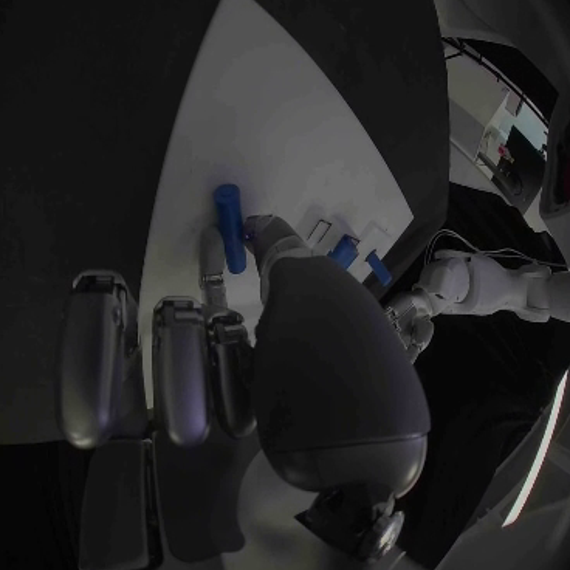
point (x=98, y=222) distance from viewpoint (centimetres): 9.0
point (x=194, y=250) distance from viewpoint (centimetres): 13.7
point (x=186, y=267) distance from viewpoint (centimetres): 14.3
